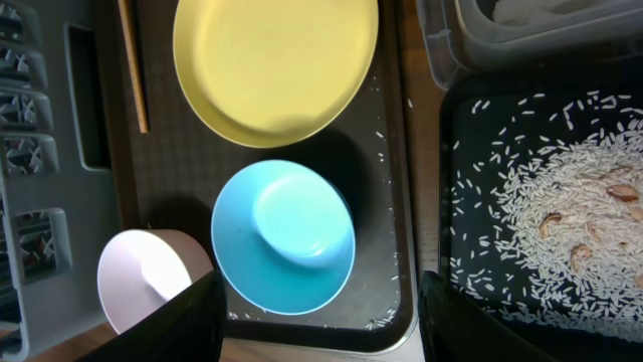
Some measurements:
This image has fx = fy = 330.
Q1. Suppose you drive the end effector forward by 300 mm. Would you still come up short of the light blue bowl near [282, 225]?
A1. No.

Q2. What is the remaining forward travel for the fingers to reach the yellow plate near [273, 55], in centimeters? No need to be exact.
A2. The yellow plate near [273, 55]: 23 cm.

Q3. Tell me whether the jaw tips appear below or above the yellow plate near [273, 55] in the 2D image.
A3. The jaw tips appear below the yellow plate near [273, 55] in the 2D image.

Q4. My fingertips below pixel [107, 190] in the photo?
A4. Yes.

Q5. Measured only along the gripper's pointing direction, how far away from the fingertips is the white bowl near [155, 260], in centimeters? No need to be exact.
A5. 20 cm ahead.

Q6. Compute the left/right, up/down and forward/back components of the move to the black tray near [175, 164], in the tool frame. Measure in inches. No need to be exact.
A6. The fingertips will meet the black tray near [175, 164] after a gripper-frame move of 6 in to the left, 2 in down and 9 in forward.

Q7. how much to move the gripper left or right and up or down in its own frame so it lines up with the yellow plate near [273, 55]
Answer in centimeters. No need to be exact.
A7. The in-plane displacement from the gripper axis to the yellow plate near [273, 55] amounts to 4 cm to the left and 5 cm up.

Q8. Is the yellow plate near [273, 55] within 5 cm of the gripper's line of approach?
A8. No.

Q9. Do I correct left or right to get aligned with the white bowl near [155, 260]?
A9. Left, judging by the image.

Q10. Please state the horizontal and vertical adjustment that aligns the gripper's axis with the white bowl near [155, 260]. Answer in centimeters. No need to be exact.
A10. Aligning the claw with the white bowl near [155, 260] in gripper coordinates takes 17 cm to the left and 15 cm down.

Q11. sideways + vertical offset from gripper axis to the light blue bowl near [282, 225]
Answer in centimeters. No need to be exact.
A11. Move the gripper 3 cm to the left and 9 cm down.

